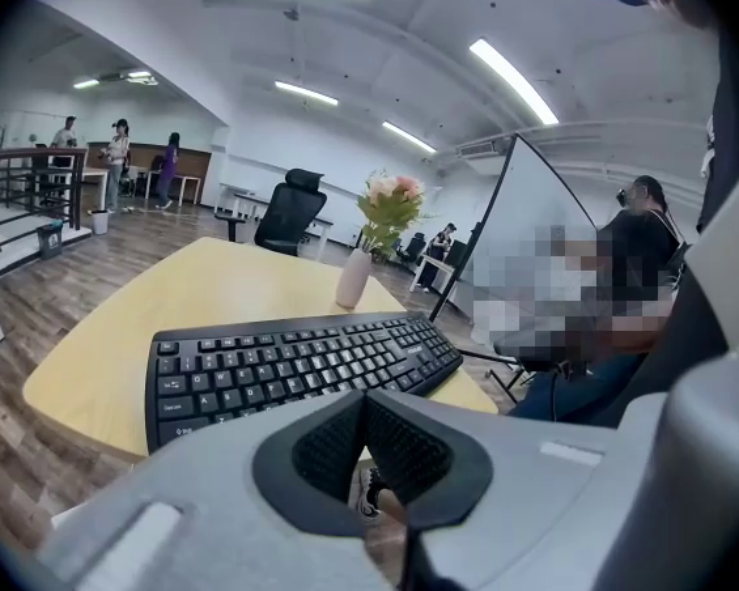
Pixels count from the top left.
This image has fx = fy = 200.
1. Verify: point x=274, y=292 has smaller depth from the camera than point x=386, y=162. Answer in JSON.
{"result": true}
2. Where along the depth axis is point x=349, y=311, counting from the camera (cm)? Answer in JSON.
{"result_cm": 44.2}
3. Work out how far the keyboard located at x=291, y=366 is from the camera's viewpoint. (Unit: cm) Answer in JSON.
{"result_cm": 20.0}
